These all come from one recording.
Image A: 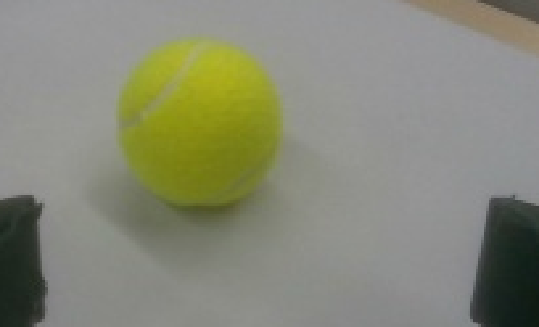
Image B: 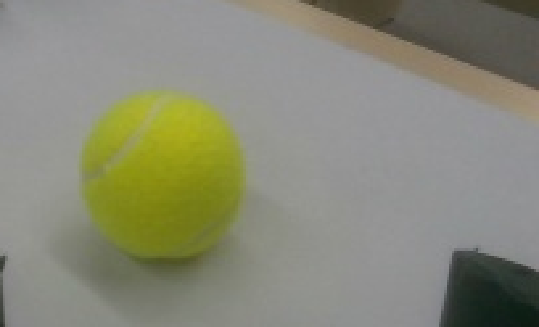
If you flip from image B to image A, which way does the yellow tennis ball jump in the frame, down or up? up
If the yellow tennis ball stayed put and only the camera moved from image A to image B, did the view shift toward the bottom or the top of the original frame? the top
